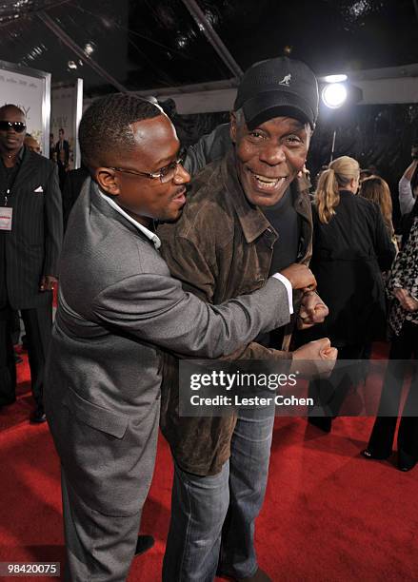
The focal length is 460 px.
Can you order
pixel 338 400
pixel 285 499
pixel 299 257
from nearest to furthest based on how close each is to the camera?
1. pixel 299 257
2. pixel 285 499
3. pixel 338 400

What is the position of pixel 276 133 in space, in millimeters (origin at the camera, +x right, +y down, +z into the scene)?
(192, -448, 1305)

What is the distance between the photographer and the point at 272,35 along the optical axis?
5.91 m

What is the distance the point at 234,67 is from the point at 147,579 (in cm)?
676

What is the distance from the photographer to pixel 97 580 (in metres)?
1.40

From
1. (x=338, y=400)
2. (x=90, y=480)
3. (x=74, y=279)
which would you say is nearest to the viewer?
(x=74, y=279)

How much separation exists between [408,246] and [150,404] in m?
1.87

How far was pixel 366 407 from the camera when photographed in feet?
11.8

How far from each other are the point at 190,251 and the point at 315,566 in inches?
62.6

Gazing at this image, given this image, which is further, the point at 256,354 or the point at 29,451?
the point at 29,451

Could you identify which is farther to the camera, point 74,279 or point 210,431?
point 210,431

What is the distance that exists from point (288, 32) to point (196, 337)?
5.91m

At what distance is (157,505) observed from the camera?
7.69 feet

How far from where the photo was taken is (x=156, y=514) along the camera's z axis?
7.49 ft

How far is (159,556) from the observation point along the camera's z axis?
2.01 meters

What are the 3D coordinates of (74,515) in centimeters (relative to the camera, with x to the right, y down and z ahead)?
(-41, 69, 140)

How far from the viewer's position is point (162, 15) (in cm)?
614

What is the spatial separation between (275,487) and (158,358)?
159 centimetres

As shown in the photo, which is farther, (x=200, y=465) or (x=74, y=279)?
(x=200, y=465)

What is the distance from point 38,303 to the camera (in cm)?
311

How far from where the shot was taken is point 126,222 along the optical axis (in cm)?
114

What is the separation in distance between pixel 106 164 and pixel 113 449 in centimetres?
77

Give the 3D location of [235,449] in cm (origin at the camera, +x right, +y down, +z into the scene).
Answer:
(10, 59, 170)
